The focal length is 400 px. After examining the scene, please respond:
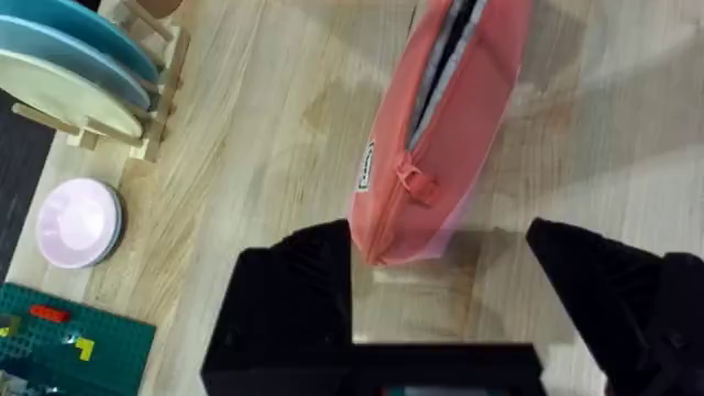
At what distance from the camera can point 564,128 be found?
30.3 cm

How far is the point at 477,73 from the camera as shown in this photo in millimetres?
237

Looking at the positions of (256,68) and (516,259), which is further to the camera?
(256,68)

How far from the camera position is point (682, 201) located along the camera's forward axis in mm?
280

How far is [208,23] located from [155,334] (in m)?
0.28

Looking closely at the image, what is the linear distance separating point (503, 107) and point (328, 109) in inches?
5.75

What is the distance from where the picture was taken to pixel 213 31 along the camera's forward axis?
1.230 feet

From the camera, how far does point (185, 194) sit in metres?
0.35

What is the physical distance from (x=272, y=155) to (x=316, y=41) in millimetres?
109

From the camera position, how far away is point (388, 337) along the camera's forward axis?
11.86 inches

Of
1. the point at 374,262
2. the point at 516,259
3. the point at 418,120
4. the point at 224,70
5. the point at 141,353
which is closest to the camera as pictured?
the point at 418,120

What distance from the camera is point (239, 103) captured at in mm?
357

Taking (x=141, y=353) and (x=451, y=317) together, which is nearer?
(x=451, y=317)

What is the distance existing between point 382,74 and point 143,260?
0.26m

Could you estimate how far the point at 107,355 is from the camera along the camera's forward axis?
0.34 meters

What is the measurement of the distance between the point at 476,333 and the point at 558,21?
251mm

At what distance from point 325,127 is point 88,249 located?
0.23m

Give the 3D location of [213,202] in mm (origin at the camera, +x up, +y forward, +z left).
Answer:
(-1, 345, 116)

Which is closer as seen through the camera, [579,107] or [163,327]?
[579,107]

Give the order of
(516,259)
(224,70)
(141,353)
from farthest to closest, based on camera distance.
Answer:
1. (224,70)
2. (141,353)
3. (516,259)

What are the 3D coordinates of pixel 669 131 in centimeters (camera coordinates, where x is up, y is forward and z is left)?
(5.1, 28.9, -23.1)

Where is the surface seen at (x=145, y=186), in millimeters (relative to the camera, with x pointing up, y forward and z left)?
(14, 360, 183)

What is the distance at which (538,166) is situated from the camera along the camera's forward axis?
0.990 ft
